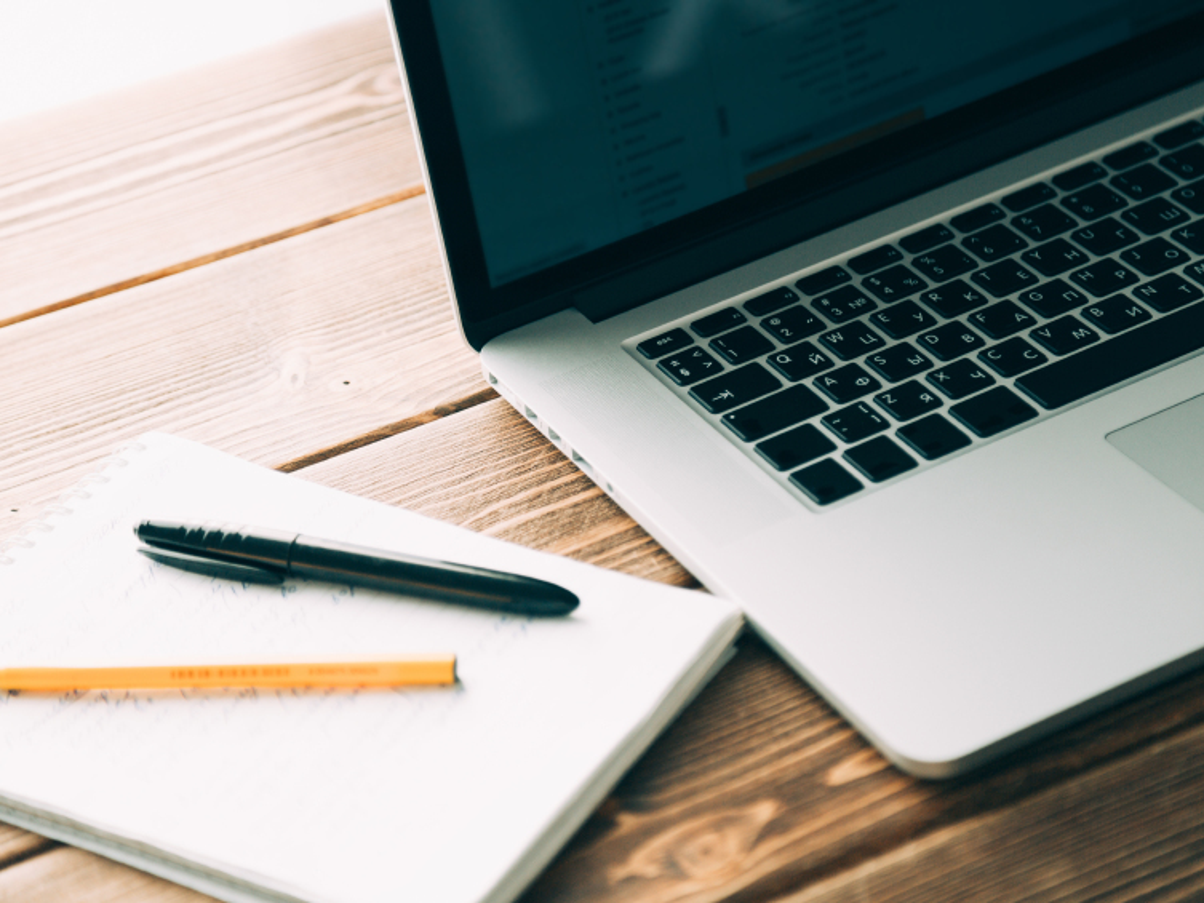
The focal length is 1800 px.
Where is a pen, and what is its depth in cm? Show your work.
Pixel: (341, 566)
Edges: (136, 534), (578, 601)
Apparent size = √((578 - 136)² + (601 - 534)²) = 447 px
True size ≈ 12.9 cm
Depth = focal length · true size / apparent size = 1800 · 12.9 / 447 = 51.9 cm
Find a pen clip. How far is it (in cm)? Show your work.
Pixel: (211, 564)
Edges: (138, 550), (282, 580)
Apparent size = √((282 - 138)² + (580 - 550)²) = 147 px
True size ≈ 4.3 cm
Depth = focal length · true size / apparent size = 1800 · 4.3 / 147 = 52.7 cm
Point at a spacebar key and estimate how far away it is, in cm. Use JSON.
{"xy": [1158, 344], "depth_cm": 57.2}
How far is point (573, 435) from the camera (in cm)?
56.6
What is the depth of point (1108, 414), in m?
0.549
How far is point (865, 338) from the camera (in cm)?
58.6
